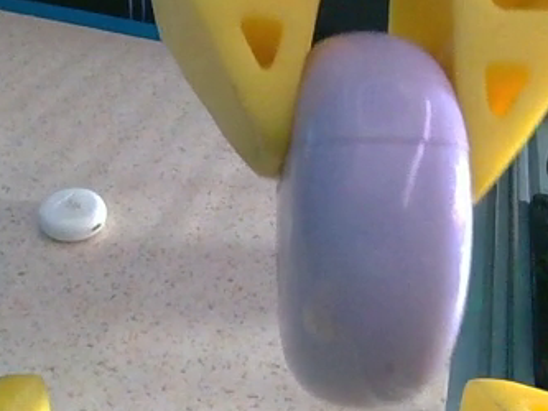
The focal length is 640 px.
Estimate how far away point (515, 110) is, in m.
0.075
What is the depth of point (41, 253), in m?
0.459
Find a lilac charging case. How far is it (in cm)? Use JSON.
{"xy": [374, 189], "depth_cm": 6.5}
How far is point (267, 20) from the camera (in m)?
0.076
